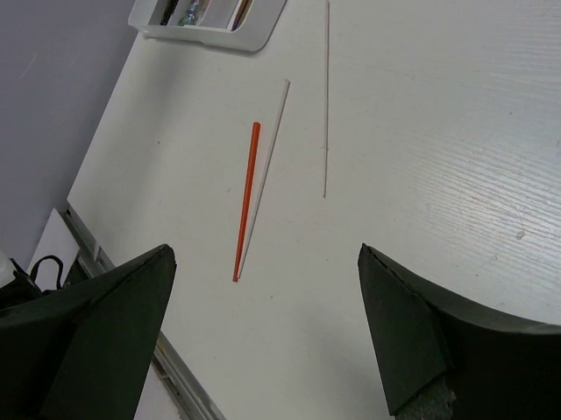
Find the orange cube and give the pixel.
Orange cube not found.

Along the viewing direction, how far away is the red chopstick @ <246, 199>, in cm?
39.5

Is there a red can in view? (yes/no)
No.

